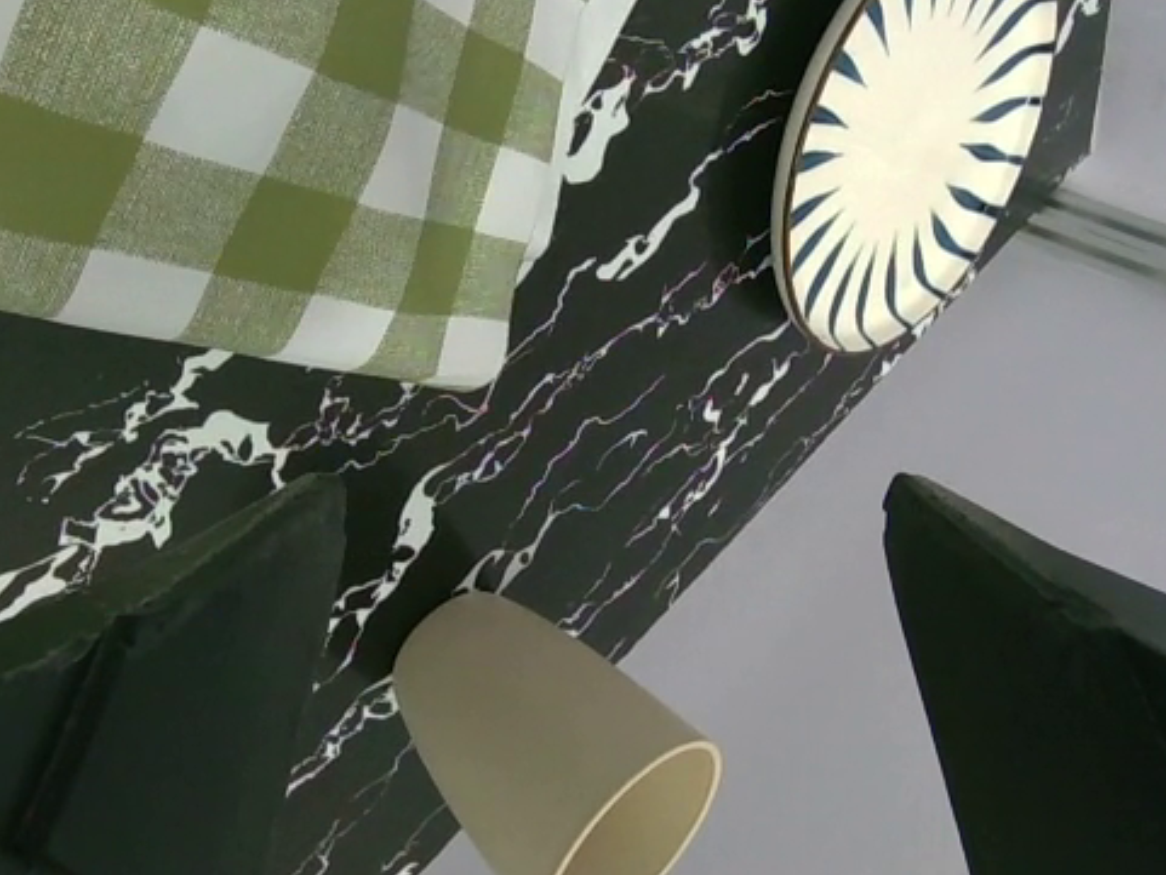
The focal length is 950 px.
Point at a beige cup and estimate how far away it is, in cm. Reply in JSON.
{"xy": [580, 786], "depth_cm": 27.9}
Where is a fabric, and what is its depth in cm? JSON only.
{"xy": [204, 52], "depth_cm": 17.2}
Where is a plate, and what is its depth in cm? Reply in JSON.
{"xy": [915, 115], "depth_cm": 41.9}
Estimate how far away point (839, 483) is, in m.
0.55
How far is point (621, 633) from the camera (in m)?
0.45
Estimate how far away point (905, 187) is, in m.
0.44
